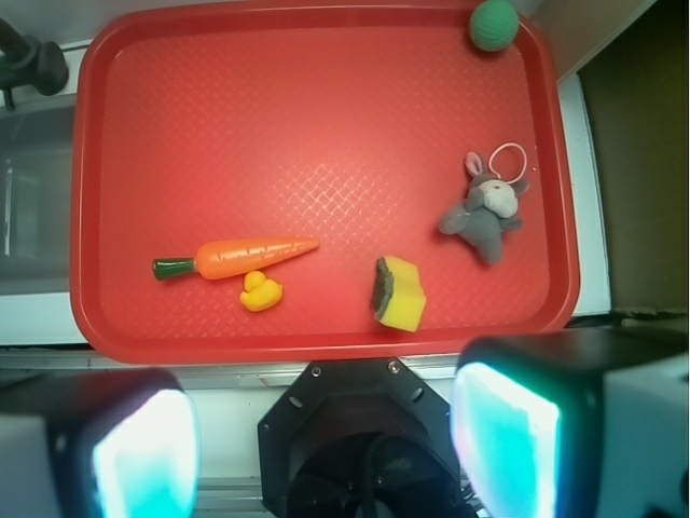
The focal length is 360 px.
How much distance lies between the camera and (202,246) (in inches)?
11.02

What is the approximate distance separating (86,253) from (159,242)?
60mm

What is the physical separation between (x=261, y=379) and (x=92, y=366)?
14.6 centimetres

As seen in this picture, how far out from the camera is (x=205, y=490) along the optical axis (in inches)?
11.07

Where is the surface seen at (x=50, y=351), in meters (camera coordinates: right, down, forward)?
(-0.242, 0.076, 0.292)

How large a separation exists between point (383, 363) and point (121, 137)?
0.293 m

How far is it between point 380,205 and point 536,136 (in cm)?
15.4

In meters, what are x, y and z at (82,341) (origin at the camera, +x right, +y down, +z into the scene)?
(-0.209, 0.066, 0.290)

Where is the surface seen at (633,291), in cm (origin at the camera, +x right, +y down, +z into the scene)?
(25.7, 2.3, 27.9)

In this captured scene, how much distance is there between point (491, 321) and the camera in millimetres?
292

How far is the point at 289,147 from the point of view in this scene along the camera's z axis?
30.1cm

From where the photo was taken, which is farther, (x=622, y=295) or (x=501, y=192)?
(x=622, y=295)

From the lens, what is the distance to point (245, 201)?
0.297m

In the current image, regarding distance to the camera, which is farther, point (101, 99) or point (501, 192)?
point (101, 99)

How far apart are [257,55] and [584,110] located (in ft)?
1.007

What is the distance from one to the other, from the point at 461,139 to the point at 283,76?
165mm

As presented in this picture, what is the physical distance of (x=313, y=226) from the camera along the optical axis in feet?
0.971

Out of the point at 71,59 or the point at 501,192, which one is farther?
the point at 71,59

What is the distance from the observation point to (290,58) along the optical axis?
0.307m

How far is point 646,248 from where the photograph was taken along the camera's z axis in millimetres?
266

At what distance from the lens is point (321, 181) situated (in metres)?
0.299
